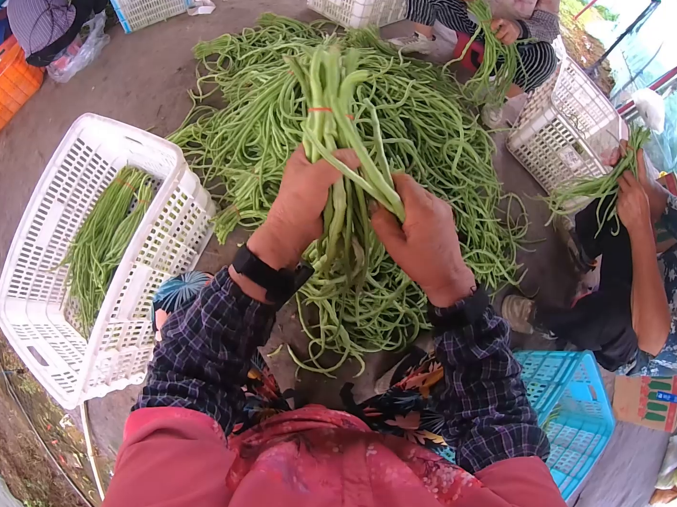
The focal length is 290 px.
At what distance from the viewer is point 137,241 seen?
0.452 m

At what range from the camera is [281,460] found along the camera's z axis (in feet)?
0.728

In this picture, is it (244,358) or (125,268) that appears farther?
(125,268)

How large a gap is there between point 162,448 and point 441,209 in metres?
0.311

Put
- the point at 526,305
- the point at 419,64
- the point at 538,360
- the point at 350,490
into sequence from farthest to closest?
the point at 419,64 > the point at 526,305 > the point at 538,360 > the point at 350,490

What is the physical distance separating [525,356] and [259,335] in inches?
32.76

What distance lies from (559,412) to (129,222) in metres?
1.550

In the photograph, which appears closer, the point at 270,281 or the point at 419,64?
the point at 270,281

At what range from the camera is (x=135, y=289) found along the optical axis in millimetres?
513

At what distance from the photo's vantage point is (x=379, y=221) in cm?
28.4

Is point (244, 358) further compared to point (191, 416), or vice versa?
point (244, 358)

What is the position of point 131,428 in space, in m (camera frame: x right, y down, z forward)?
(-0.169, 0.146, 0.164)

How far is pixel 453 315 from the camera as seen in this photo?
10.70 inches

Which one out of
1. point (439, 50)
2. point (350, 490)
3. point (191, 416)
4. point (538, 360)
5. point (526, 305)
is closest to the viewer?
point (191, 416)

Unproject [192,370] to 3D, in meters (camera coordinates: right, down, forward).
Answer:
(-0.139, 0.113, 0.242)

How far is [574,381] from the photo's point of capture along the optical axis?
60.4 centimetres

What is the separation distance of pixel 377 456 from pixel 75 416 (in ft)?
3.872

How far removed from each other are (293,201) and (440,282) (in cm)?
16.2

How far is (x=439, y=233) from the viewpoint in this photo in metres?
0.259

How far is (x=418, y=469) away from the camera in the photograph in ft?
0.853

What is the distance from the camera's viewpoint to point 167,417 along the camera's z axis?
18.0 cm

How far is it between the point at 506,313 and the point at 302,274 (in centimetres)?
78.3

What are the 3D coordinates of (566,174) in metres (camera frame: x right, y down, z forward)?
(0.944, -0.325, 0.903)
